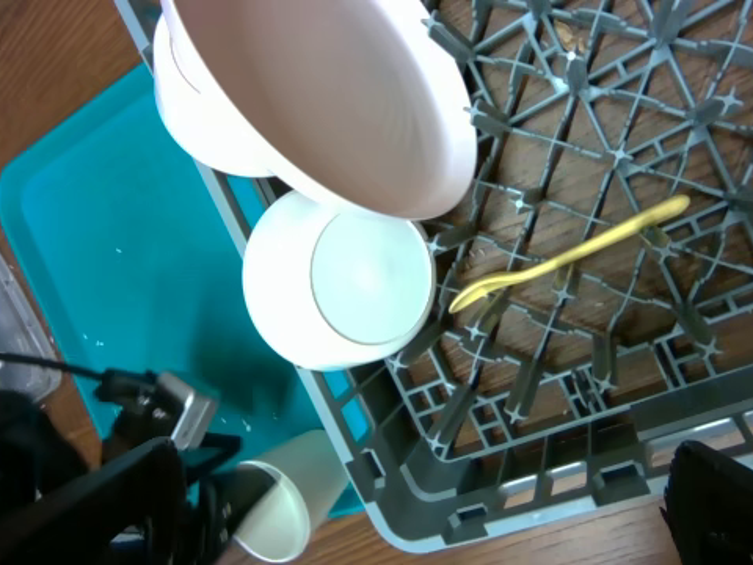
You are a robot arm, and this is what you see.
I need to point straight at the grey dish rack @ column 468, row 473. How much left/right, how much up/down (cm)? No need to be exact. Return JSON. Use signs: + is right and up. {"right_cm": 3, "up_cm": -21}
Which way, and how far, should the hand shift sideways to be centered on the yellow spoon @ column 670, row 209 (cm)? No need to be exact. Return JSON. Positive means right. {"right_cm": 14}
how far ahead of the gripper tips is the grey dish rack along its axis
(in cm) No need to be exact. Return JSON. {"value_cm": 20}
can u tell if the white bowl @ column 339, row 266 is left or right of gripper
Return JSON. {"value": "left"}
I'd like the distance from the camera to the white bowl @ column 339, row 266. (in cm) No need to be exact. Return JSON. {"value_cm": 28}
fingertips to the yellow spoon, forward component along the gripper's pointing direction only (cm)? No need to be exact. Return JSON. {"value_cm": 21}
